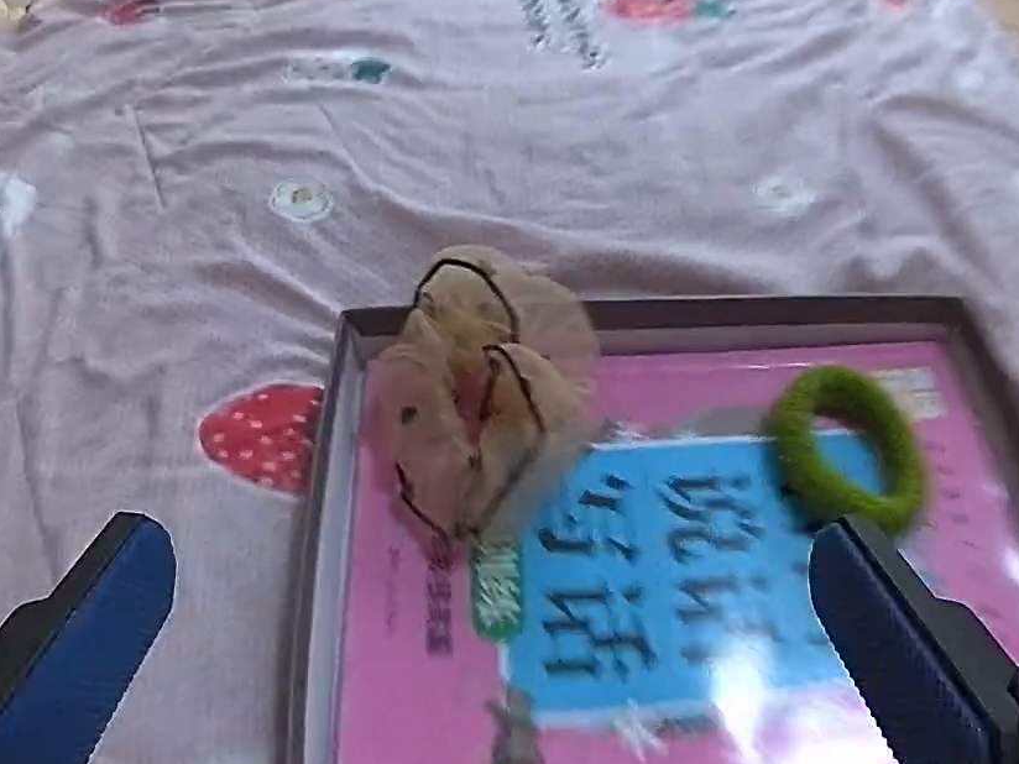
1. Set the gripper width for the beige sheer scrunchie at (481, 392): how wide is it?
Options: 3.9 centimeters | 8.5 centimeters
8.5 centimeters
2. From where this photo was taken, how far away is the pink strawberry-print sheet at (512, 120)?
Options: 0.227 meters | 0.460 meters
0.460 meters
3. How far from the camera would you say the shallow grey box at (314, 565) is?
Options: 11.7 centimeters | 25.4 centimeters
25.4 centimeters
